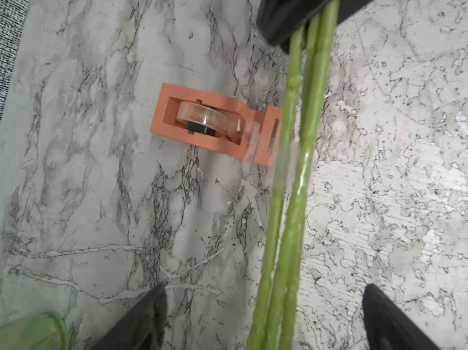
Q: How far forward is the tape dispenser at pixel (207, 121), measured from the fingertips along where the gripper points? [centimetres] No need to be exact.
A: Around 12 centimetres
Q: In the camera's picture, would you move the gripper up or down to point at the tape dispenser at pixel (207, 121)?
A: Up
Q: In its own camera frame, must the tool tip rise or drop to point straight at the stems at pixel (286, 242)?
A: Up
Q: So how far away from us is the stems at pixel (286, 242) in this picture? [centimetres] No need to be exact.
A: Around 8 centimetres
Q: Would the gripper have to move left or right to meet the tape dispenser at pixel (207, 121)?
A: Left
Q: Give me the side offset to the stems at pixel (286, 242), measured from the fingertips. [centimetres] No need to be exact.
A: Right by 1 centimetre
